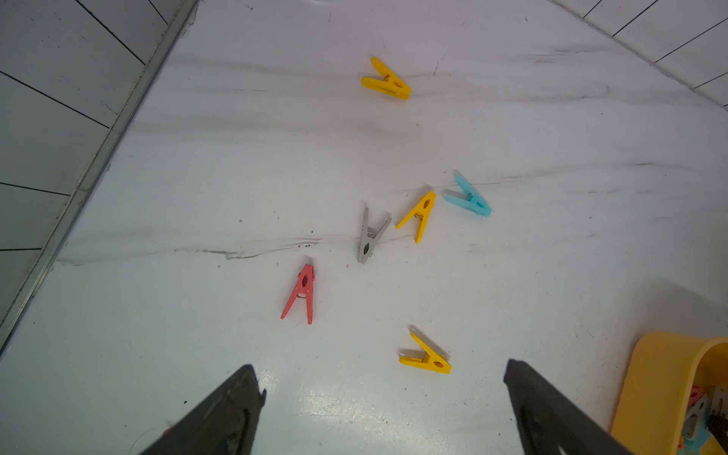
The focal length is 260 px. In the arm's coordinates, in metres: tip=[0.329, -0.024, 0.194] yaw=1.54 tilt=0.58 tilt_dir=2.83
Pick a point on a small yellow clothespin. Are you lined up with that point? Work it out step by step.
Small yellow clothespin: pixel (433, 362)
Where the gripper would land: (342, 292)
Offset right in the picture ~ 0.095 m
Offset up in the picture ~ -0.070 m
Picture right, in the arm's axes = (cos(yaw), sin(yaw)) = (cos(1.54), sin(1.54)) = (0.031, 1.000)
Picture up, in the arm's axes = (-sin(yaw), cos(yaw)) = (-1.000, 0.031)
Move = offset right * picture right + offset up * picture up = 0.095 * (0.031, 1.000) + (-0.070) * (-1.000, 0.031) = (0.073, 0.093) m
Goal = tip + move = (0.329, -0.024) + (0.073, 0.093) = (0.402, 0.069) m
Distance to move = sqrt(0.073**2 + 0.093**2) = 0.118 m
Lined up (within 0.02 m)? 0.118 >= 0.02, so no
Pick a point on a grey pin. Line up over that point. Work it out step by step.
Grey pin: pixel (370, 236)
Where the gripper would land: (342, 292)
Offset right in the picture ~ 0.029 m
Offset up in the picture ~ 0.057 m
Picture right, in the arm's axes = (cos(yaw), sin(yaw)) = (cos(1.54), sin(1.54)) = (0.031, 1.000)
Picture up, in the arm's axes = (-sin(yaw), cos(yaw)) = (-1.000, 0.031)
Move = offset right * picture right + offset up * picture up = 0.029 * (0.031, 1.000) + 0.057 * (-1.000, 0.031) = (-0.056, 0.031) m
Goal = tip + move = (0.329, -0.024) + (-0.056, 0.031) = (0.273, 0.007) m
Distance to move = sqrt((-0.056)**2 + 0.031**2) = 0.064 m
Already lined up (within 0.02 m)? 0.064 >= 0.02, so no
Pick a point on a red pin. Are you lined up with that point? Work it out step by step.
Red pin: pixel (304, 285)
Where the gripper would land: (342, 292)
Offset right in the picture ~ -0.039 m
Offset up in the picture ~ 0.009 m
Picture right, in the arm's axes = (cos(yaw), sin(yaw)) = (cos(1.54), sin(1.54)) = (0.031, 1.000)
Picture up, in the arm's axes = (-sin(yaw), cos(yaw)) = (-1.000, 0.031)
Move = offset right * picture right + offset up * picture up = -0.039 * (0.031, 1.000) + 0.009 * (-1.000, 0.031) = (-0.010, -0.039) m
Goal = tip + move = (0.329, -0.024) + (-0.010, -0.039) = (0.319, -0.063) m
Distance to move = sqrt((-0.010)**2 + (-0.039)**2) = 0.040 m
Lined up (within 0.02 m)? 0.040 >= 0.02, so no
